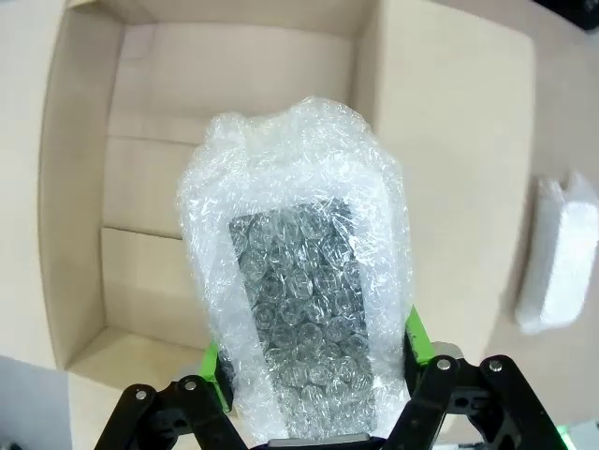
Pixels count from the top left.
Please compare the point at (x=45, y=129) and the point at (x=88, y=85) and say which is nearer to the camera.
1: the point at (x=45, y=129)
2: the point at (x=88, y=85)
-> 1
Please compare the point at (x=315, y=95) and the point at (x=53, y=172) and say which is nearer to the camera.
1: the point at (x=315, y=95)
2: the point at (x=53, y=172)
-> 2
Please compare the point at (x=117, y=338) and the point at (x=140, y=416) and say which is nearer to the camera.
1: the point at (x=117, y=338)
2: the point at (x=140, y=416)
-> 2
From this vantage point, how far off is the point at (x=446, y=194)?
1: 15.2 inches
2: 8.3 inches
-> 2
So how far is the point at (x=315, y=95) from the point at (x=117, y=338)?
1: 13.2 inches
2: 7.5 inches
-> 1
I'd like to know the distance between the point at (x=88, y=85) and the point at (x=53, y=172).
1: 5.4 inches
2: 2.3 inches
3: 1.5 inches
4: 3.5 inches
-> 4
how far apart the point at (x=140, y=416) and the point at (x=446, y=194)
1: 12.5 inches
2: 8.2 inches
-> 2
